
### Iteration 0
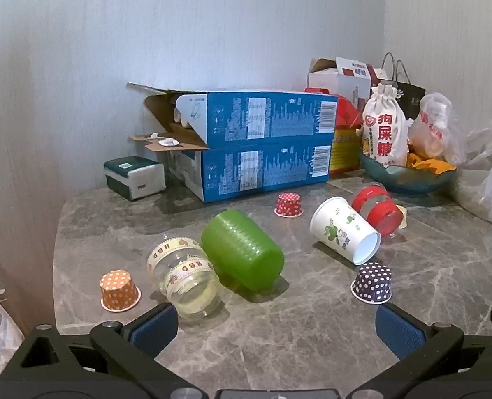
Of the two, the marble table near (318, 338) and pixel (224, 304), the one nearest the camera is the marble table near (318, 338).
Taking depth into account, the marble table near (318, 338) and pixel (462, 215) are 48 centimeters apart.

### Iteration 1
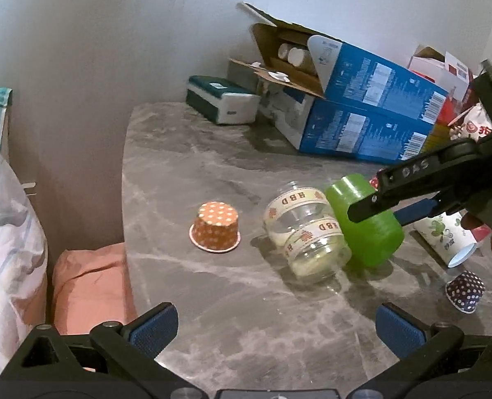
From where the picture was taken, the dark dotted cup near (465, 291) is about 26 centimeters away.

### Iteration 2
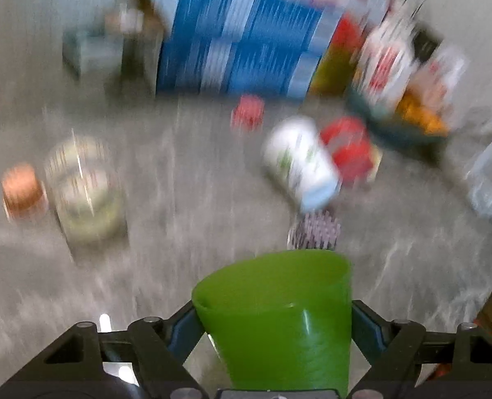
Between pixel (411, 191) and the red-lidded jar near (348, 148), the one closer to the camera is the red-lidded jar near (348, 148).
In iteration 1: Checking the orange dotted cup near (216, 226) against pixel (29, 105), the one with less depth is the orange dotted cup near (216, 226).
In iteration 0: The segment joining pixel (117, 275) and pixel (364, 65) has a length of 93 centimeters.
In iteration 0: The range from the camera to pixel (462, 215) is 53 centimeters.
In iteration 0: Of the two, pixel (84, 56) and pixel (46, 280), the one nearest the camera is pixel (84, 56).
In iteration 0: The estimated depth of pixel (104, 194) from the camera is 64 centimeters.
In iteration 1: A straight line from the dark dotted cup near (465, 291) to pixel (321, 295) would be 18 centimeters long.
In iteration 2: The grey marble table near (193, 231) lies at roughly 27 centimeters from the camera.
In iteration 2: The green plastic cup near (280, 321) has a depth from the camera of 10 centimeters.
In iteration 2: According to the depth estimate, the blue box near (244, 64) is 49 centimeters from the camera.
